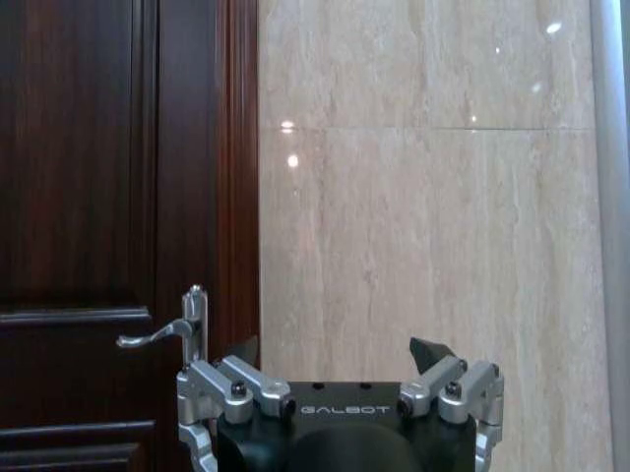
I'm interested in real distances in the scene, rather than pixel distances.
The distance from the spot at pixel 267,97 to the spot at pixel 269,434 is 0.363 metres.
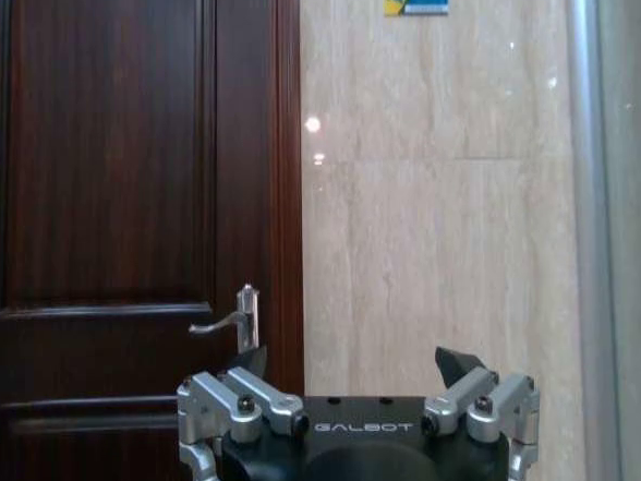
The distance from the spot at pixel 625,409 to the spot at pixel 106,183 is 0.941 metres.
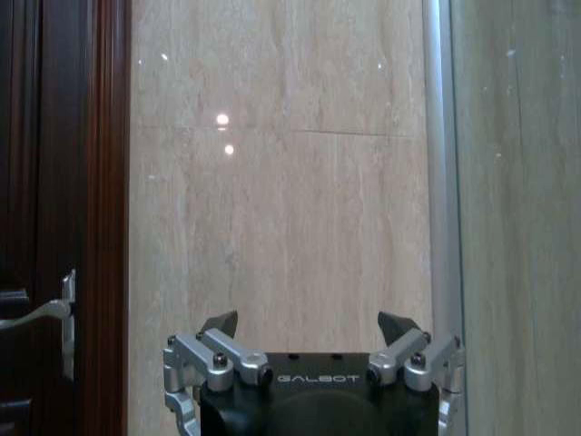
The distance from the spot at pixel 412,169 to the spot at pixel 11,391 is 0.700 metres.
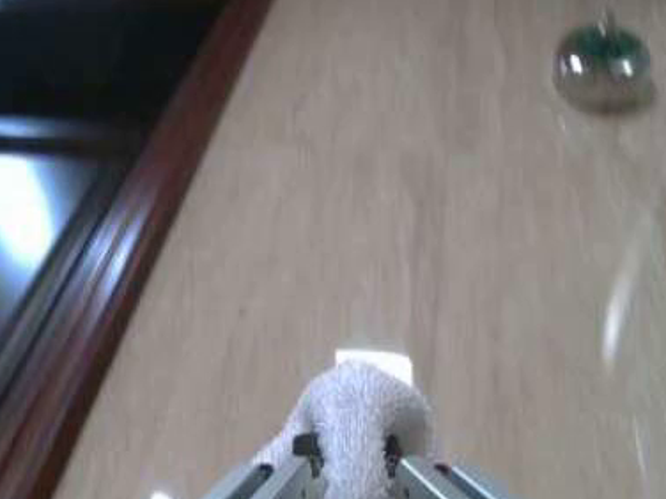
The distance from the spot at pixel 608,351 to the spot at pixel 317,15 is 0.473 metres.
